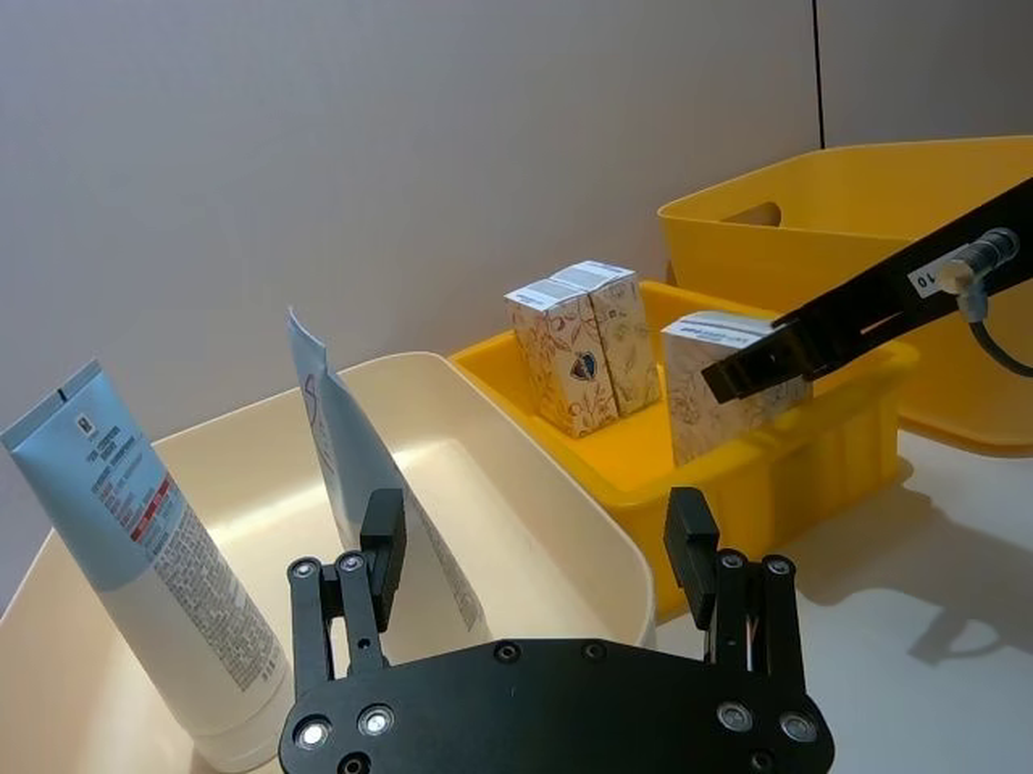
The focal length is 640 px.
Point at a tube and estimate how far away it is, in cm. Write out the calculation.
Location: (173, 597)
Opposite edges: (106, 608), (212, 540)
Size in pixels = sqrt((212 - 106)**2 + (608 - 540)**2) = 126 px
True size ~ 4.7 cm
Distance from the camera = focal length * true size / size in pixels = 640 * 4.7 / 126 = 23.9 cm
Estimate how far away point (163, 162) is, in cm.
38.6
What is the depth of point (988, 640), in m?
0.241
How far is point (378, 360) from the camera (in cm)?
46.8
